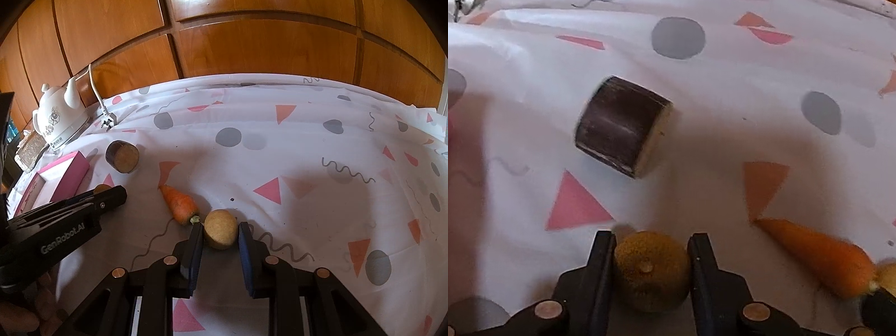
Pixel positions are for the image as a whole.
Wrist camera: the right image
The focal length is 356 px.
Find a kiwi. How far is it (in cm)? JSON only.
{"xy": [651, 279], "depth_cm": 10.3}
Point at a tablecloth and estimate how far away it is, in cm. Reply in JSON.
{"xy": [769, 104], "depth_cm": 19.3}
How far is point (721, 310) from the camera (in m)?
0.08
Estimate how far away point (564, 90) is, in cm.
16.6
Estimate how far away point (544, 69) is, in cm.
16.9
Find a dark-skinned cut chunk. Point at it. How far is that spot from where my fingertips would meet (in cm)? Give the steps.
Where the fingertips would meet: at (648, 241), depth ~ 13.1 cm
Dark-skinned cut chunk: at (622, 127), depth ~ 12.8 cm
Forward = object depth - fingertip depth = 12.8 - 13.1 = -0.3 cm
Right of the fingertips ~ -0.9 cm
Down from the fingertips ~ -4.2 cm
Straight-line distance = sqrt(forward**2 + right**2 + down**2) = sqrt((-0.3)**2 + (-0.9)**2 + (-4.2)**2) = 4.3 cm
